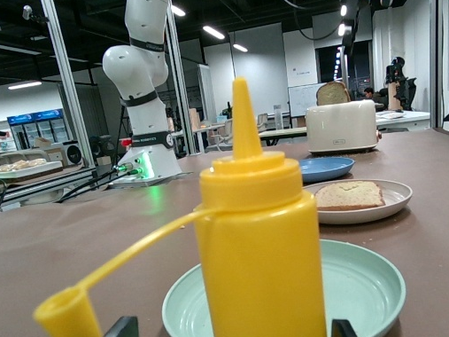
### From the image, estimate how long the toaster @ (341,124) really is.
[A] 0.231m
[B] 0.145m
A

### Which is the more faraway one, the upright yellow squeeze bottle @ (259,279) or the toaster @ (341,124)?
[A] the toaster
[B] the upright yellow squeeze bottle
A

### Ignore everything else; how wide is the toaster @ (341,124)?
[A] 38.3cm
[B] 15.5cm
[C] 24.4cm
B

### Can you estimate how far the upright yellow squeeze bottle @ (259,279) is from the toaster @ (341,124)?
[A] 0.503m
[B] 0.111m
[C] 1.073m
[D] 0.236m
C

